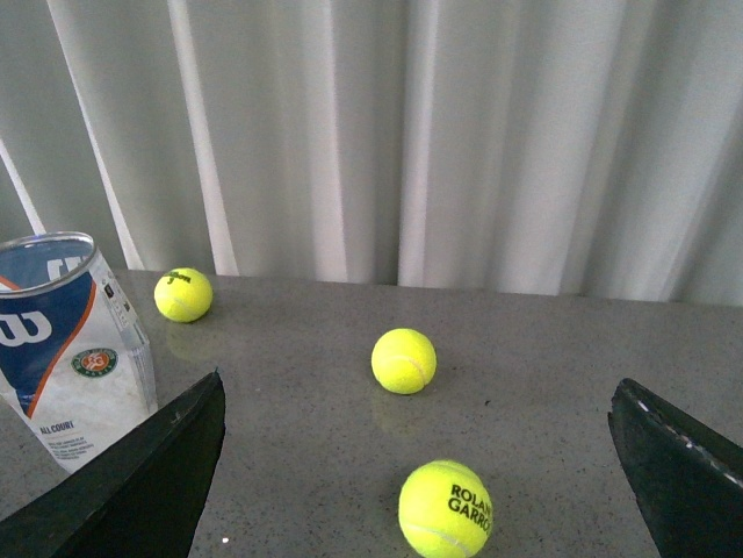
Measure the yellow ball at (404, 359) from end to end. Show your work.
Physical span ~ 6.5 cm
Opposite edges: (404, 329), (404, 393)
Apparent span = 393 - 329 = 64 px
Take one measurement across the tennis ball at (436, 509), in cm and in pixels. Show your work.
Physical span ~ 6.3 cm
Opposite edges: (399, 509), (491, 509)
Apparent span = 491 - 399 = 92 px
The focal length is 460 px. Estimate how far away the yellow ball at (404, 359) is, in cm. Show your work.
Distance = focal length * physical span / apparent span = 460 * 6.5 / 64 = 46.7 cm
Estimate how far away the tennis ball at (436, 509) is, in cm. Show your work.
Distance = focal length * physical span / apparent span = 460 * 6.3 / 92 = 31.5 cm
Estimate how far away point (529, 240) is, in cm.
63.7
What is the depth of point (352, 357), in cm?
54.3
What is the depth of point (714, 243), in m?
0.633
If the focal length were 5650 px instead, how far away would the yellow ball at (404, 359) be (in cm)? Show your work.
Distance = focal length * physical span / apparent span = 5650 * 6.5 / 64 = 573.8 cm
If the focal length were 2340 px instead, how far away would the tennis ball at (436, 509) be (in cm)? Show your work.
Distance = focal length * physical span / apparent span = 2340 * 6.3 / 92 = 160.2 cm
